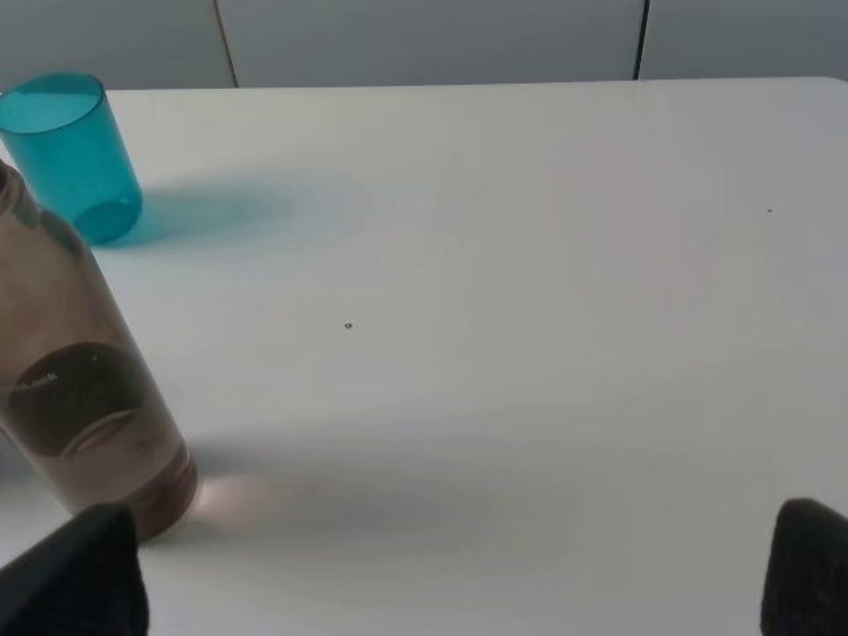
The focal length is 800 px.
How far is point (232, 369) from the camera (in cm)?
46.1
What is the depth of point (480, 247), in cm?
52.0
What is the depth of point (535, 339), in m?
0.468
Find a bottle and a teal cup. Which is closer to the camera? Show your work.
Bottle: at (78, 383), depth ~ 30.3 cm
Teal cup: at (68, 151), depth ~ 49.4 cm
Comparison: 30.3 < 49.4
Answer: bottle
